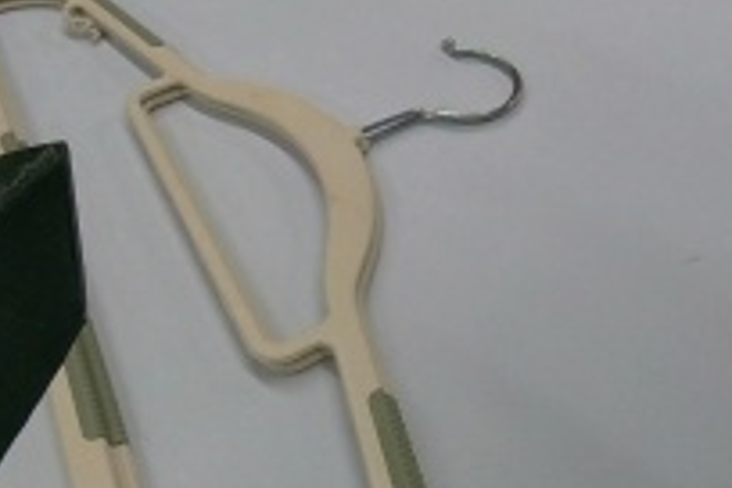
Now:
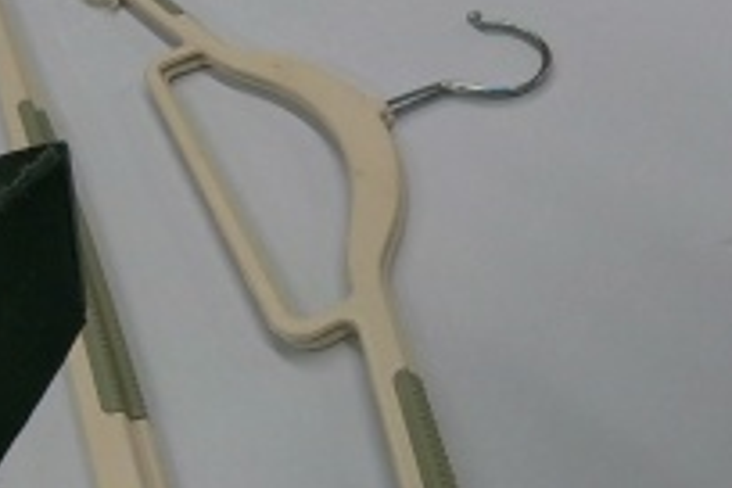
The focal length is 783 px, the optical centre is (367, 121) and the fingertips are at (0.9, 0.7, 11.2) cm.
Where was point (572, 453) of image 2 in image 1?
[546, 467]
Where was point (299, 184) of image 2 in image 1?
[276, 211]
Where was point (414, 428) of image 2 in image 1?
[388, 447]
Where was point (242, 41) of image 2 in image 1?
[220, 71]
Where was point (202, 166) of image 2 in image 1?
[182, 195]
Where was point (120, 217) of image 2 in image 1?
[101, 246]
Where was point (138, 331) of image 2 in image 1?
[119, 359]
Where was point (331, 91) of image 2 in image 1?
[308, 119]
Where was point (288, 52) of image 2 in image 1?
[266, 81]
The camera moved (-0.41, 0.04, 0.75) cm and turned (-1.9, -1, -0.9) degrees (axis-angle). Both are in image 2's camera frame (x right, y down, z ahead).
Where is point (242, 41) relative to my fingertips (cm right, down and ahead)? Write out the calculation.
In image 1: (220, 71)
Lens distortion: small
With the camera's turn undone = (220, 71) rotated by (1.9, 1, 0.9) degrees = (235, 43)
Disparity in x = 235 - 242 = -7 px, too small to triangulate
Depth ≈ 34.8 cm
Right of the camera = (x - centre x) * depth / focal length = (242 - 367) * 34.8 / 783 = -5.6 cm
Down from the camera = (y - centre y) * depth / focal length = (41 - 121) * 34.8 / 783 = -3.6 cm
Offset = (right, down, depth) - fingertips = (-5.6, -3.6, 34.8) - (0.9, 0.7, 11.2) = (-6.5, -4.3, 23.6) cm
Between the fingers? no
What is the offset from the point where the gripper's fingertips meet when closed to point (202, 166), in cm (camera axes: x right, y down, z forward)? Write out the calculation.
In image 1: (182, 195)
Lens distortion: small
With the camera's turn undone = (182, 195) rotated by (1.9, 1, 0.9) degrees = (196, 166)
Disparity in x = 196 - 202 = -6 px, too small to triangulate
Depth ≈ 28.7 cm
Right of the camera = (x - centre x) * depth / focal length = (202 - 367) * 28.7 / 783 = -6.0 cm
Down from the camera = (y - centre y) * depth / focal length = (166 - 121) * 28.7 / 783 = 1.6 cm
Offset = (right, down, depth) - fingertips = (-6.0, 1.6, 28.7) - (0.9, 0.7, 11.2) = (-6.9, 0.9, 17.5) cm
Between the fingers? no
